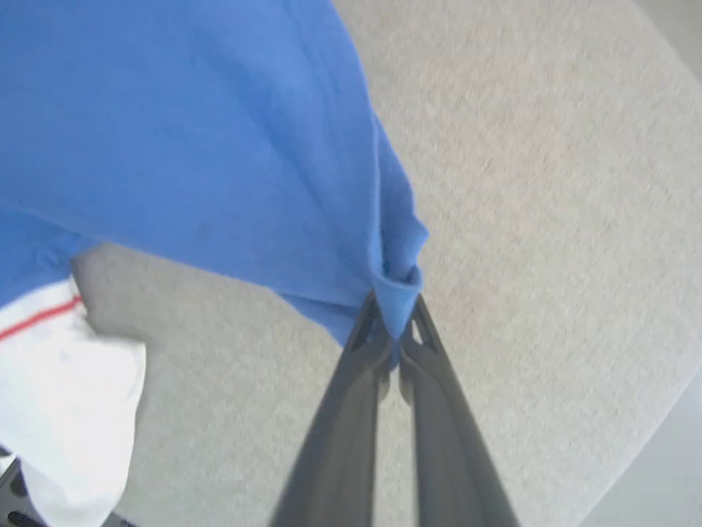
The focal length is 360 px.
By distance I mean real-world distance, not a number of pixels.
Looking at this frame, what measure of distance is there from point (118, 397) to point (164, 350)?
1.44 inches

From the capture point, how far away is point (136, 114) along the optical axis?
0.591 feet

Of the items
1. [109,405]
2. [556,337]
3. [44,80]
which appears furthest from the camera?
[556,337]

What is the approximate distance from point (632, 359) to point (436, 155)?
0.205m

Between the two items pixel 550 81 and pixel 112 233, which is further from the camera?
pixel 550 81

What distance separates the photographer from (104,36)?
0.573ft

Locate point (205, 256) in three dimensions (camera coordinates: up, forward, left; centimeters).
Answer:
(0.4, 19.3, 7.4)

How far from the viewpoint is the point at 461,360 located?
0.221 meters

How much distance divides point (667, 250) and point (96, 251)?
14.25 inches

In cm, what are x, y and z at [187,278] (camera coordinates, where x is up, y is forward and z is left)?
(-0.8, 20.0, 8.6)

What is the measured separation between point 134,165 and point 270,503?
0.206 metres

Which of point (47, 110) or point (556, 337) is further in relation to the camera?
point (556, 337)

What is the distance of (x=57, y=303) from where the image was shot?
0.191 meters

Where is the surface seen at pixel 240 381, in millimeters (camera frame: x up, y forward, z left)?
(-67, 210, 62)

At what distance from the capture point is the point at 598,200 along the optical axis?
22.6cm

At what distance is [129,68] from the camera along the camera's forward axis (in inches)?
6.98

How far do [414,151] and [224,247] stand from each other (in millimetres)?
117

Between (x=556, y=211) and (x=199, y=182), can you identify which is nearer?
(x=199, y=182)

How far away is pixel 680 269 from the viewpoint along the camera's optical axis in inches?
9.56

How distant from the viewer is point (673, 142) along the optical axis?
0.780 ft

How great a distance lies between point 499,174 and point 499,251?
0.047 meters

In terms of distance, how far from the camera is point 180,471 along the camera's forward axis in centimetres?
21.7

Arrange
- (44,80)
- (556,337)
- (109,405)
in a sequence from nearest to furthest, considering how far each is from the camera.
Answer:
(44,80) < (109,405) < (556,337)
